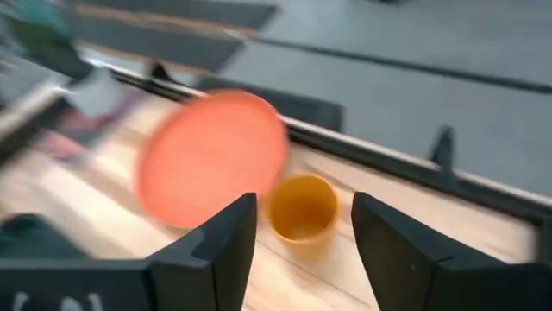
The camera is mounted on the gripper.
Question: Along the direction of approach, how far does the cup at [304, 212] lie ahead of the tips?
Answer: 0.218 m

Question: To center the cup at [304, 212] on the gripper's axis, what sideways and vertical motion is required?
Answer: 0.020 m to the right and 0.137 m down

